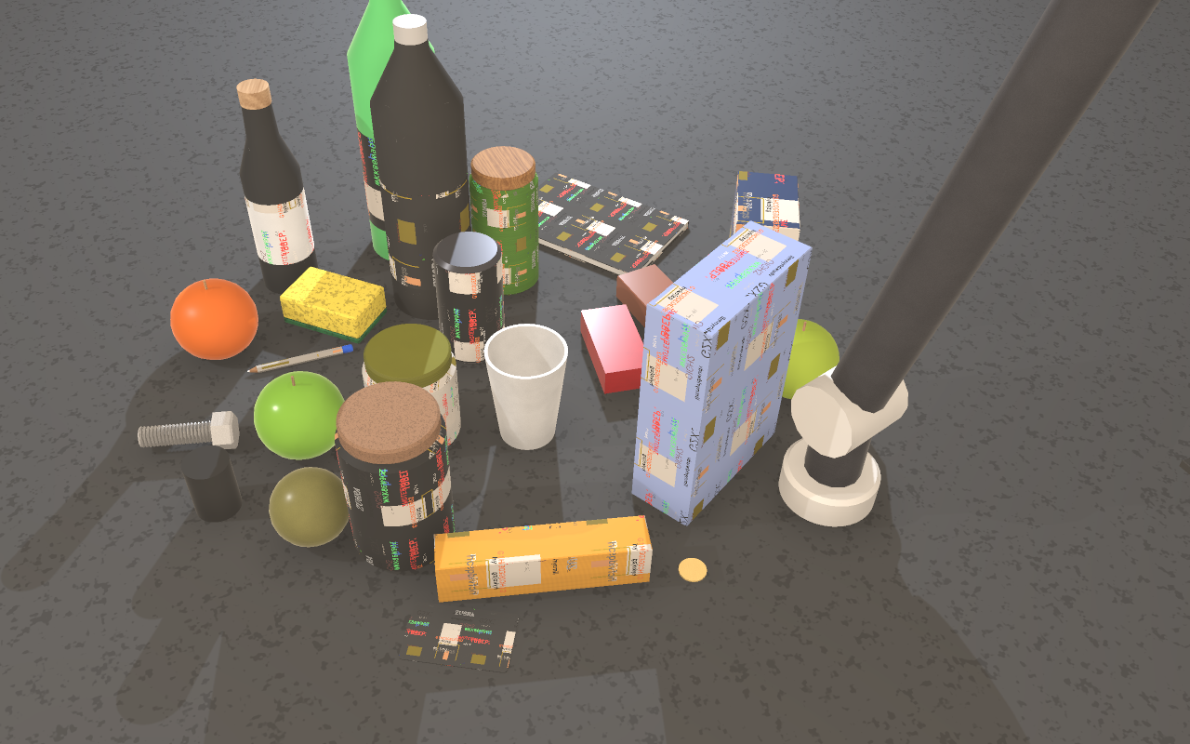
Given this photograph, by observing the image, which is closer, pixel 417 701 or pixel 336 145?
pixel 417 701

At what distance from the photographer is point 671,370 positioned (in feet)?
2.71

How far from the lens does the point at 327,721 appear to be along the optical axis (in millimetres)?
777

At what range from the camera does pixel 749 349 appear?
2.794 feet

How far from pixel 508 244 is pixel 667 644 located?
0.47 metres

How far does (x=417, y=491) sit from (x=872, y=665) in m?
0.38

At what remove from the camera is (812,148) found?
1411 millimetres

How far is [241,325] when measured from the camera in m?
1.03

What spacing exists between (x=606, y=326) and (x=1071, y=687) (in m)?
0.53

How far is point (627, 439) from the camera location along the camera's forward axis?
3.281 feet

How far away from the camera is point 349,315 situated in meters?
1.07

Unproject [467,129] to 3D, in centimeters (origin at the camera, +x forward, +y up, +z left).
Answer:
(142.1, 32.7, 17.2)

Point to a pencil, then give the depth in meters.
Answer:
(302, 359), 1.062 meters

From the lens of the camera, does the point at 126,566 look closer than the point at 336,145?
Yes

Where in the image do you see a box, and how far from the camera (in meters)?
[542, 558], 0.839 meters

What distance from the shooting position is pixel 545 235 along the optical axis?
4.023 ft

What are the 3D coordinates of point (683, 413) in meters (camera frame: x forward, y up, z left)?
(0.843, -0.033, -0.071)

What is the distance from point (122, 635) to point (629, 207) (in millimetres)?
732

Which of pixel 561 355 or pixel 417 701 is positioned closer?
pixel 417 701
